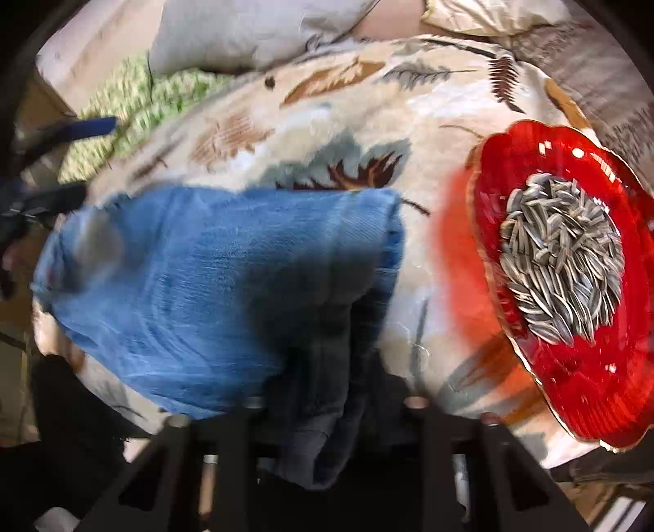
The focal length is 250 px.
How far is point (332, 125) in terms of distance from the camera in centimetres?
21.0

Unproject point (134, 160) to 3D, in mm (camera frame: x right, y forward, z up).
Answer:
(-403, 349, 261)

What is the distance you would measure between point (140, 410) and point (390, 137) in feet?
1.098

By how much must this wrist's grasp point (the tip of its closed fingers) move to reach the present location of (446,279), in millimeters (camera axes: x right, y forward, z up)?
(65, 5, 41)

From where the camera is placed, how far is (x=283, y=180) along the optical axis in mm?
195

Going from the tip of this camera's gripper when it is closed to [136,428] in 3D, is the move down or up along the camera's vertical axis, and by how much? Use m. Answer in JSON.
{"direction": "down", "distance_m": 0.099}

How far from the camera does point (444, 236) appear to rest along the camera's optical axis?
5.66 inches

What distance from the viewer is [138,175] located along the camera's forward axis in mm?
307

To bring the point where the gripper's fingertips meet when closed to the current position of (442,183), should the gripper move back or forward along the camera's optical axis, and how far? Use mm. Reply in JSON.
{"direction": "forward", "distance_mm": 30}

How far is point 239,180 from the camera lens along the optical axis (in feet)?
0.692

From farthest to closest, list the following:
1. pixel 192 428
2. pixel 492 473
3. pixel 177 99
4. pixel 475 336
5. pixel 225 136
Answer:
1. pixel 177 99
2. pixel 225 136
3. pixel 475 336
4. pixel 192 428
5. pixel 492 473

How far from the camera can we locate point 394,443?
5.8 cm

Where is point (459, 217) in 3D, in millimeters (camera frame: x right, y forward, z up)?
(85, 146, 46)

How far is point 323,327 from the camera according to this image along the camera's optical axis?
3.79 inches

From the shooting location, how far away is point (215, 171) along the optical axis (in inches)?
9.15

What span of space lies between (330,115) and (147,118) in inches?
18.80

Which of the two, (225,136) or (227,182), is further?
(225,136)

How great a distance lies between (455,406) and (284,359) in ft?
0.298

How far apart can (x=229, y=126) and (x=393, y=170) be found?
246 millimetres

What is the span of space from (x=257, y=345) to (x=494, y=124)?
0.272m

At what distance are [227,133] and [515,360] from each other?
370 mm

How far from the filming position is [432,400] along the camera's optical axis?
0.115 meters

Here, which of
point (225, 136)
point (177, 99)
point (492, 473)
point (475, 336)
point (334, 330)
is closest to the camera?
point (492, 473)

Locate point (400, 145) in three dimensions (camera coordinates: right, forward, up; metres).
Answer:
(0.059, 0.183, 0.120)

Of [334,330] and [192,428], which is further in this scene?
[334,330]

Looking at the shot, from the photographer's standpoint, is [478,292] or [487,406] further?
[478,292]

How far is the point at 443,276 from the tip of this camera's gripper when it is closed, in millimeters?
77
